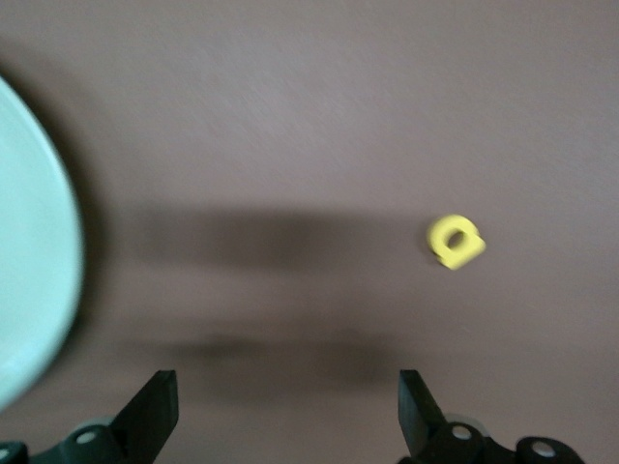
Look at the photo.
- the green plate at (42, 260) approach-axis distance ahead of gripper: 0.019 m
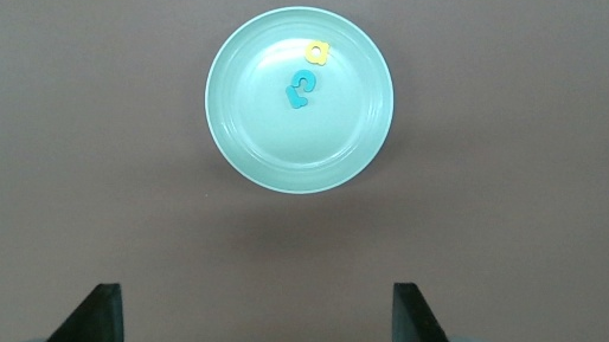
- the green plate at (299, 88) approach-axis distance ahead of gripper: 0.342 m
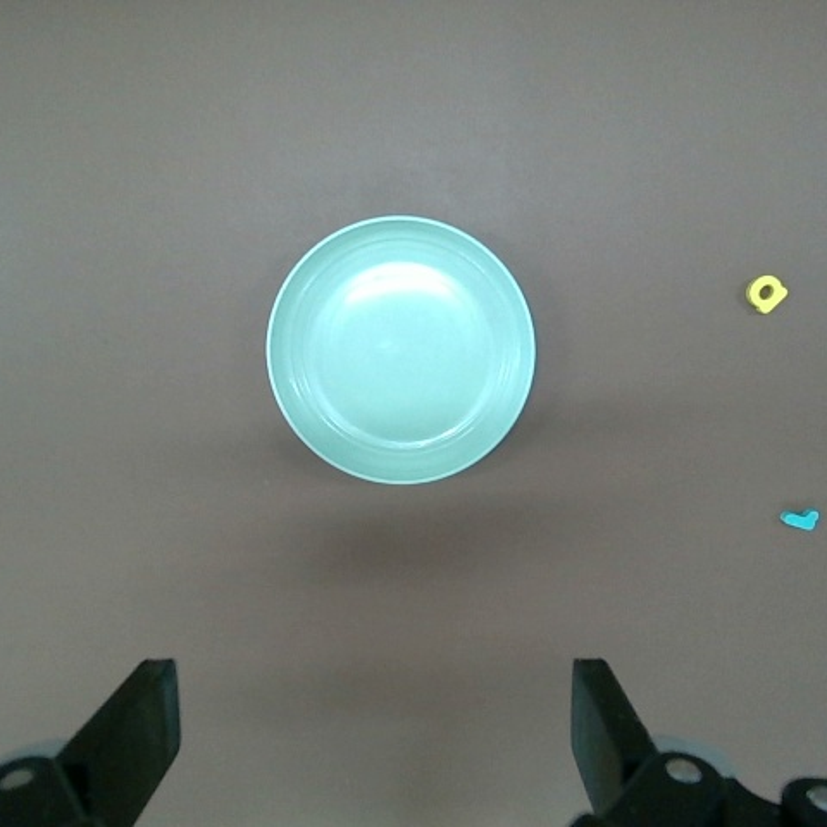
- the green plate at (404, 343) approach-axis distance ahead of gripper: 0.356 m
